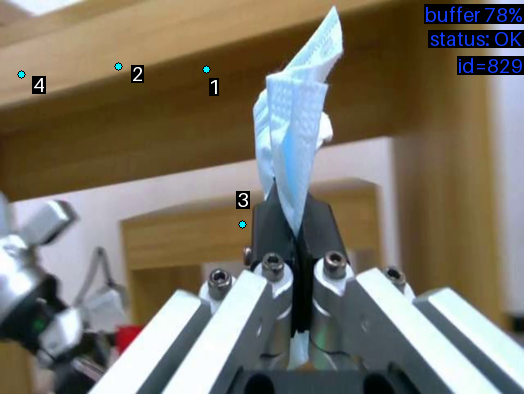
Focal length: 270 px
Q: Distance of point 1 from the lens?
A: 42.8 cm.
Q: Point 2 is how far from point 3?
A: 27.2 cm.
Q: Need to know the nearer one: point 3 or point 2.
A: Point 2.
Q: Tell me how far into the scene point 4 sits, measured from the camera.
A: 41.4 cm.
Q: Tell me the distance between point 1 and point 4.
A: 28.6 cm.
